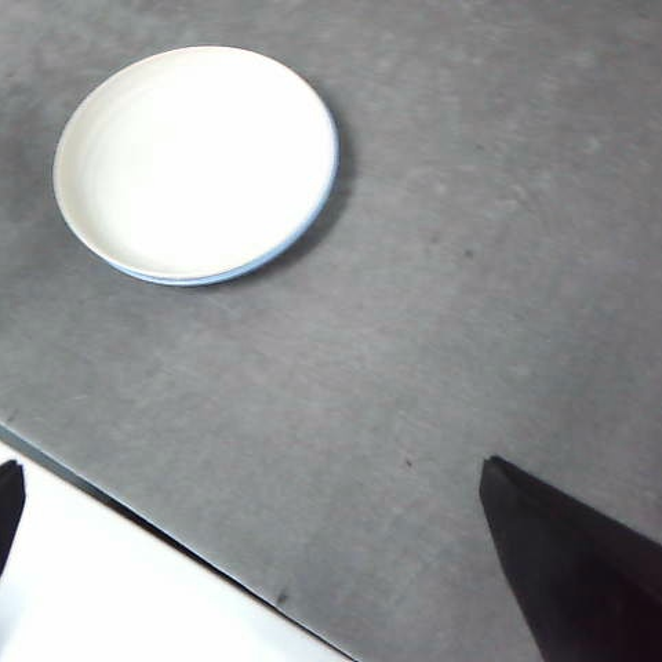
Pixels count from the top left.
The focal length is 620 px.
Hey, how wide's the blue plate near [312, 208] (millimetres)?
about 200mm
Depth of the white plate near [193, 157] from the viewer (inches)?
about 18.8in
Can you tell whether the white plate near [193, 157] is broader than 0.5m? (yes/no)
no
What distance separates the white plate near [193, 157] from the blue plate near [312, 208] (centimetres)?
about 11.4cm
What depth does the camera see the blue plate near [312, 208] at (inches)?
about 16.6in
